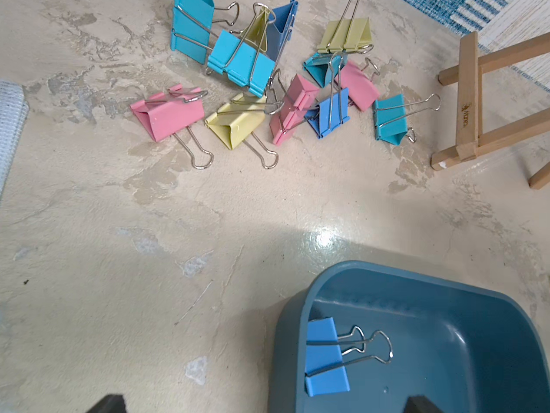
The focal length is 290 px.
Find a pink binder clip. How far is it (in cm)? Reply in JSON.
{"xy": [352, 79], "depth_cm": 32.5}
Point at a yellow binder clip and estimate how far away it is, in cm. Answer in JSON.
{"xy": [346, 36], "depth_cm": 31.2}
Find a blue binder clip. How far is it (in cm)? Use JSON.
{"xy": [390, 108], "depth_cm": 34.3}
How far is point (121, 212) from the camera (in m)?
0.21
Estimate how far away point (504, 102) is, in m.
0.50
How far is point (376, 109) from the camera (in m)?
0.35
